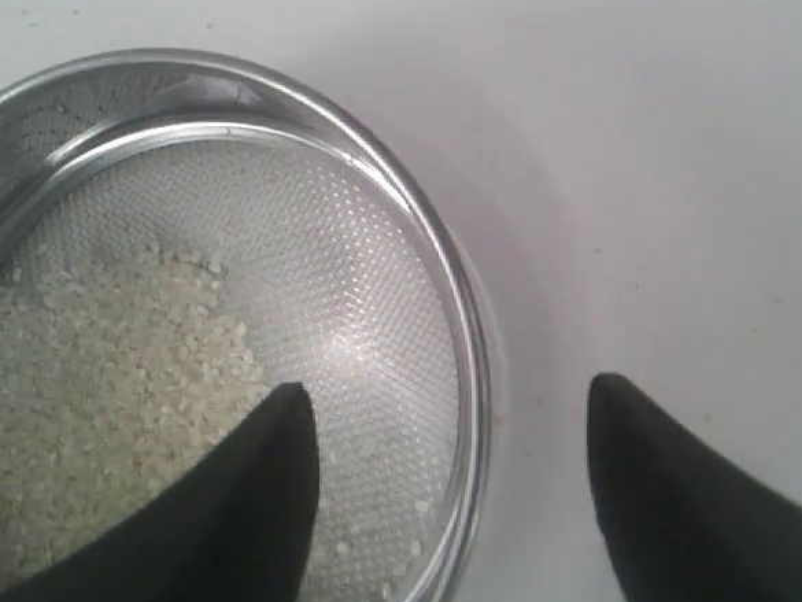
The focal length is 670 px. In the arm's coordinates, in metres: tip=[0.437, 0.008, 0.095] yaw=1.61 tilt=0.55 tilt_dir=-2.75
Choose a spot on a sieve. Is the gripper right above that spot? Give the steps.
Sieve: pixel (189, 151)
Going straight down, the gripper lands at: (488, 420)
Offset right in the picture ≈ -0.103 m
Offset up in the picture ≈ 0.088 m
Picture right, in the arm's axes = (cos(yaw), sin(yaw)) = (cos(1.61), sin(1.61)) = (-0.039, 0.999)
Picture up, in the arm's axes = (-sin(yaw), cos(yaw)) = (-0.999, -0.039)
Move = offset right × picture right + offset up × picture up = -0.103 × (-0.039, 0.999) + 0.088 × (-0.999, -0.039) = (-0.084, -0.106) m
New position = tip + move = (0.437, 0.008) + (-0.084, -0.106) = (0.353, -0.098) m
Distance to move = √((-0.084)² + (-0.106)²) = 0.135 m
Lined up (within 0.02 m)? 0.135 ≥ 0.02, so no
